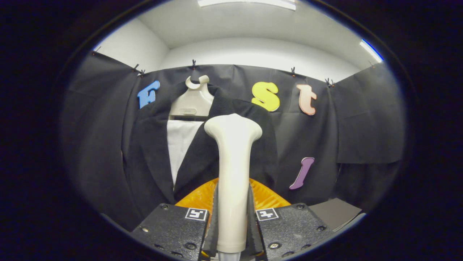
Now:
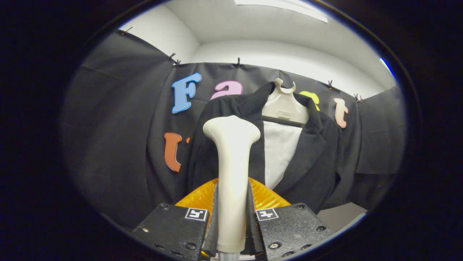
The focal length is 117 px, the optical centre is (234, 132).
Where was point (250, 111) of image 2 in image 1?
[155, 112]
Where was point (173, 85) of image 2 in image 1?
[138, 94]
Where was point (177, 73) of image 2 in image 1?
[142, 83]
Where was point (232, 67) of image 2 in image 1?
[187, 70]
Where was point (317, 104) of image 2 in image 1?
[275, 94]
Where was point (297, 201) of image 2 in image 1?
hidden
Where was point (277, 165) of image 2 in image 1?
[175, 160]
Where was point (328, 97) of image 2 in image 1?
[291, 85]
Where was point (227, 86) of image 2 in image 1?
hidden
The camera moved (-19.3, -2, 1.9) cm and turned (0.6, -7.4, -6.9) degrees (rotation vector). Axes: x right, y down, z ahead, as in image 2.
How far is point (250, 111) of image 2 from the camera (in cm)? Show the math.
In image 1: (155, 112)
Lens distortion: too large to triangulate
Depth: about 24.2 cm
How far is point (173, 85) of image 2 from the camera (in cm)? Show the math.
In image 1: (138, 94)
Lens distortion: too large to triangulate
Depth: about 77.4 cm
